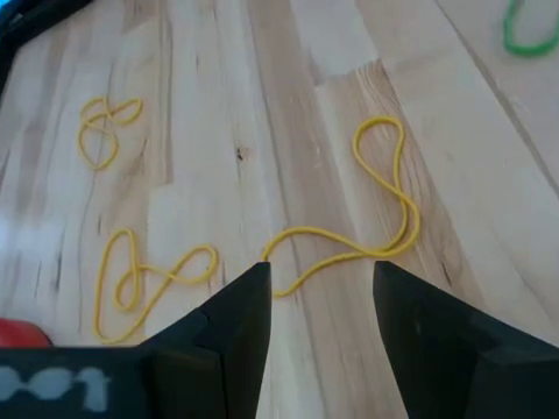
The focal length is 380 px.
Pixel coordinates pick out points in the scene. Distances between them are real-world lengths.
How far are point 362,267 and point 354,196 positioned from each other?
3.9 centimetres

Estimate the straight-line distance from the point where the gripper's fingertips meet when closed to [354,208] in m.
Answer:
0.091

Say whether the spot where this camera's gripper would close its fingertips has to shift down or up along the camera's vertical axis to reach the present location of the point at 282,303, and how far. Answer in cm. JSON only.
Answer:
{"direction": "down", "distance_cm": 2.7}

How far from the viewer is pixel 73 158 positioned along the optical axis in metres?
0.328

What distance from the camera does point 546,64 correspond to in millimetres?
183

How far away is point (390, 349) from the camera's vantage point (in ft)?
0.299

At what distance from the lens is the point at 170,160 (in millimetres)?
273

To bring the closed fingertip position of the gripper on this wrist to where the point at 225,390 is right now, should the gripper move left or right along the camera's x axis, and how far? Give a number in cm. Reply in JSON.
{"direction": "left", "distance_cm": 2.2}

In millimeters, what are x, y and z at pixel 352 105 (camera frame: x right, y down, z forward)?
(44, -62, 225)

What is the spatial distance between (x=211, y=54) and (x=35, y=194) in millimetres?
193

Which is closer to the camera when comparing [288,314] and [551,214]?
[551,214]

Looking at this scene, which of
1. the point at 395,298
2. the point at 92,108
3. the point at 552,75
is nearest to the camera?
the point at 395,298

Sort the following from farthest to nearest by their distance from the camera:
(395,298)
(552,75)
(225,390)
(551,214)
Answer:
(552,75), (551,214), (395,298), (225,390)

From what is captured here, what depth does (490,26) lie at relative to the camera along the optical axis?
0.207 meters

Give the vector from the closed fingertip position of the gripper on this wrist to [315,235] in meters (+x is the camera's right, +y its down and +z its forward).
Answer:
(0.005, -0.007, 0.088)

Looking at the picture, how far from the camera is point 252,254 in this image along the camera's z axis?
0.209 metres

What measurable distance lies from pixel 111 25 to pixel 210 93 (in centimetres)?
21.2

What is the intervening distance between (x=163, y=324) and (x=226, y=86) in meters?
0.173

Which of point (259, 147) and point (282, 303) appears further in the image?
point (259, 147)

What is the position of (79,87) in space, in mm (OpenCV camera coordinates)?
(-198, -121, 380)

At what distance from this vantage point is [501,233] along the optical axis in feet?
0.522

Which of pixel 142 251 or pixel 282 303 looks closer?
pixel 282 303

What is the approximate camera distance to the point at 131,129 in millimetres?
310

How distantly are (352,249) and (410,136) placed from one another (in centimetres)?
6.9

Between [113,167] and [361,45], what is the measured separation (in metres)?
0.204

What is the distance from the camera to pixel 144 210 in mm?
262

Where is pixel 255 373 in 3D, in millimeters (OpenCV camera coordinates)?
(-5, 35, 81)
